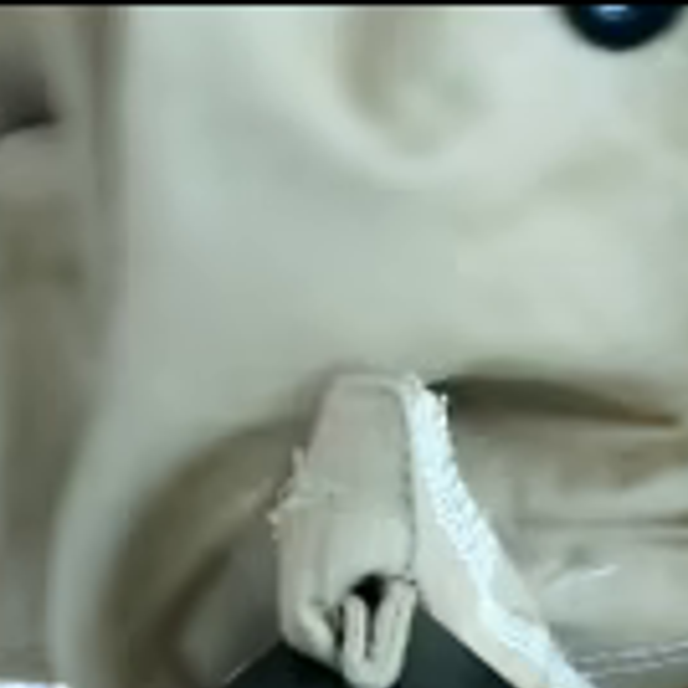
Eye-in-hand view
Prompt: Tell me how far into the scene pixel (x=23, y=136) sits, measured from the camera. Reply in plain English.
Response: The depth is 23.1 cm.

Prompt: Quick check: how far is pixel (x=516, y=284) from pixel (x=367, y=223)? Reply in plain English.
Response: Somewhere around 2.5 cm.

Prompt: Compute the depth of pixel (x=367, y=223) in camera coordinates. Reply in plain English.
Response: About 17.7 cm from the camera.

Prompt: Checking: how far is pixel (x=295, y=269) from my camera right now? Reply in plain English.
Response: Around 18.2 cm.

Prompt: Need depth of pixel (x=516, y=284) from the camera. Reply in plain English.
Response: Approximately 18.4 cm.

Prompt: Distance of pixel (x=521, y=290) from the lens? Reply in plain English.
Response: Its depth is about 18.5 cm.

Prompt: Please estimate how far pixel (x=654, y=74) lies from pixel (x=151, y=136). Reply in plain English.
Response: Roughly 6.9 cm in a straight line.

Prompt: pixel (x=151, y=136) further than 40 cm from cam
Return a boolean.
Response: False

